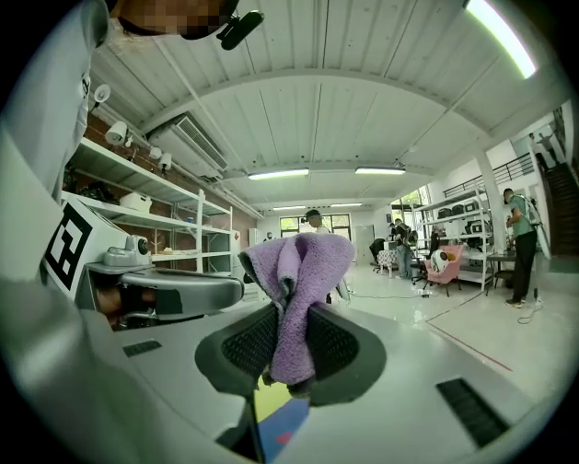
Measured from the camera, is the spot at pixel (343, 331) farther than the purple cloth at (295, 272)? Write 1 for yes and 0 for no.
0
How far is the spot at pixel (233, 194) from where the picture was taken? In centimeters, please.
371.3 centimeters
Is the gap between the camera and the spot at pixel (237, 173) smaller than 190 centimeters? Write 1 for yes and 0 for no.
0
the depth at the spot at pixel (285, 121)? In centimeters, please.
187.8 centimeters
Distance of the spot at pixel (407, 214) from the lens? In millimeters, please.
4083 millimeters
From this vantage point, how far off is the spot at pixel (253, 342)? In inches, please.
2.7 inches
